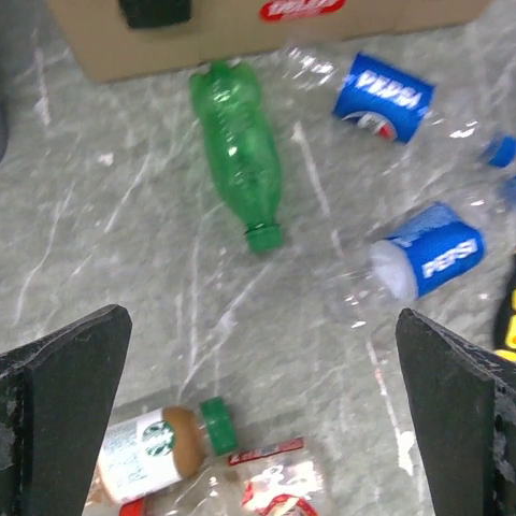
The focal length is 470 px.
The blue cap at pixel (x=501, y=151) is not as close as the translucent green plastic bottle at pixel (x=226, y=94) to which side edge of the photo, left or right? left
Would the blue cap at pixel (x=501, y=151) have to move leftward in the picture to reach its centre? yes
